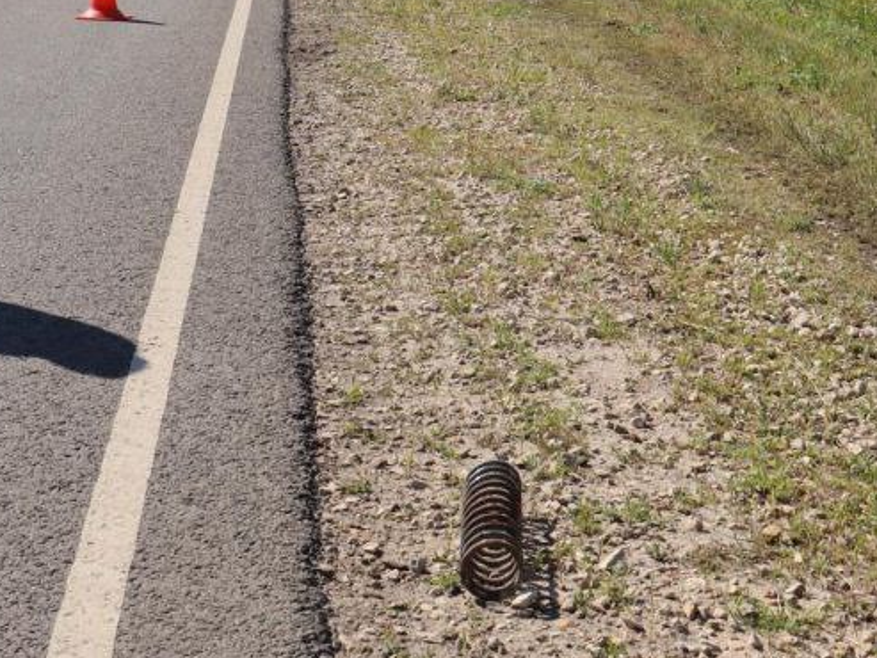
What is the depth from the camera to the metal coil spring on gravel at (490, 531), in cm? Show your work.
Edges: (491, 459), (491, 600)
Actual size parallel to the image plane ≈ 31.0 cm
Size in pixels = 600 − 459 = 141 px
Focal length ≈ 1870 px
Depth = focal length × actual size ÷ size in pixels = 1870 × 31.0 ÷ 141 = 411.1 cm
